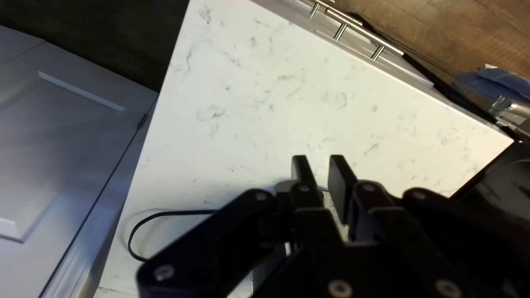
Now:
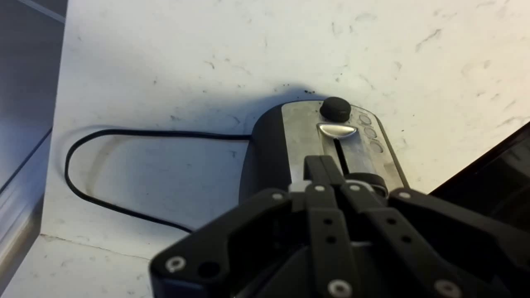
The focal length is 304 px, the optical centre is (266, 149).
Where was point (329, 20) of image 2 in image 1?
[305, 142]
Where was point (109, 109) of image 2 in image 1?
[162, 199]
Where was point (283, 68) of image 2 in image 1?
[278, 169]
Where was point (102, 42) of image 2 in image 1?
[163, 161]
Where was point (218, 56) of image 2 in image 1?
[236, 165]
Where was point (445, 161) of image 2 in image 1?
hidden
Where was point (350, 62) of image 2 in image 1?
[322, 164]
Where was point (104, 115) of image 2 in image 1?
[159, 202]
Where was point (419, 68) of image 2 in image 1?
[368, 165]
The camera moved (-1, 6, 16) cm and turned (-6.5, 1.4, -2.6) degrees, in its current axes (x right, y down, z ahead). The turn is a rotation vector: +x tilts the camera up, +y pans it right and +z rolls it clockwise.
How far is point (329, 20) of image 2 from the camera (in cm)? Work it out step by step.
Match in image 1: (305, 142)
Lens distortion: small
Corrected for the turn = (305, 142) rotated by (6.5, -1.4, 2.6) degrees = (299, 109)
Parallax in y = 109 - 20 = 89 px
Pixels from centre = 109 - 149 = -40 px
Depth = (focal length * move down - pixels from centre * move ahead) / parallax = (304 * 6 - (-40) * 16) / 89 = (1824 - (-640)) / 89 = 2464 / 89 = 27.7 cm
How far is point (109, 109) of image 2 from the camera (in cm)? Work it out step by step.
Match in image 1: (162, 199)
Lens distortion: small
Corrected for the turn = (162, 199) rotated by (6.5, -1.4, 2.6) degrees = (153, 159)
Parallax in y = 159 - 109 = 50 px
Pixels from centre = 159 - 149 = 10 px
Depth = (focal length * move down - pixels from centre * move ahead) / parallax = (304 * 6 - 10 * 16) / 50 = (1824 - 160) / 50 = 1664 / 50 = 33.3 cm
